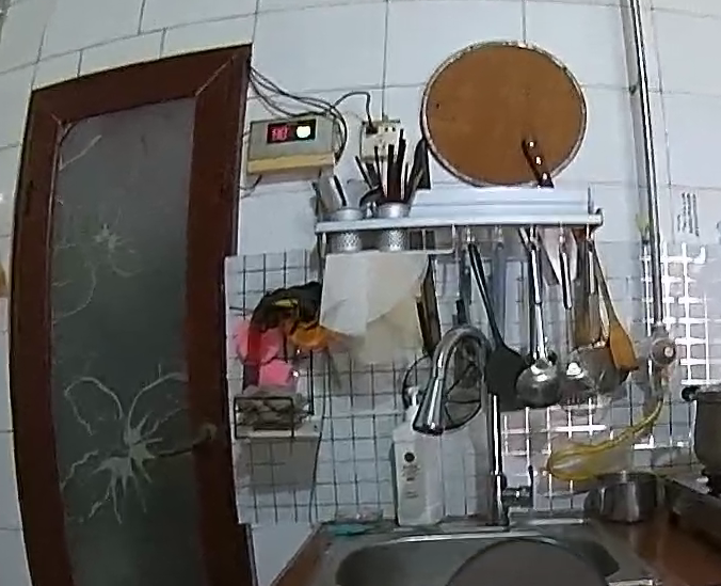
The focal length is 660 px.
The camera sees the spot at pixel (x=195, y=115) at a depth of 1.56 m.
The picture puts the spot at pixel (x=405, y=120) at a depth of 1.48 m.
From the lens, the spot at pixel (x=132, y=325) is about 1.53 m away.
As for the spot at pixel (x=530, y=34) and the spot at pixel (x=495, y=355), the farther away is the spot at pixel (x=530, y=34).
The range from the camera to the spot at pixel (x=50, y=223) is 1.60 m.
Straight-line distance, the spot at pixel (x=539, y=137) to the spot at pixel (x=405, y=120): 0.30 m.
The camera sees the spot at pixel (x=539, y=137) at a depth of 1.43 m.
